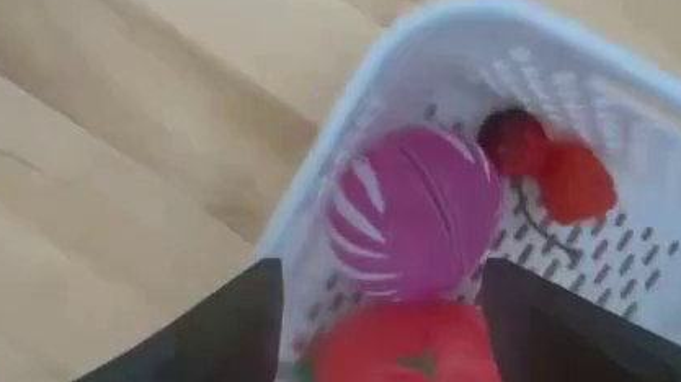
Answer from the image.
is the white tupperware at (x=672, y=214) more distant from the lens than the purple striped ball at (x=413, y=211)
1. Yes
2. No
1. Yes
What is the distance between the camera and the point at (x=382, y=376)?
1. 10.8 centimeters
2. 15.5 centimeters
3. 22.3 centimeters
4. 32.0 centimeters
2. 15.5 centimeters
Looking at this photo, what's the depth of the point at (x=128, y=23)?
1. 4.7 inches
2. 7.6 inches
2. 7.6 inches
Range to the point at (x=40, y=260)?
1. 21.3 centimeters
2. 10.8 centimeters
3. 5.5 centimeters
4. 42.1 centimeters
1. 21.3 centimeters
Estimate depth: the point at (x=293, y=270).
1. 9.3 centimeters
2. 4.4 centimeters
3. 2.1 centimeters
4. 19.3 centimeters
4. 19.3 centimeters
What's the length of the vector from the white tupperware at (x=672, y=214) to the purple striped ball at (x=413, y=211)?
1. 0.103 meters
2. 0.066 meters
1. 0.103 meters
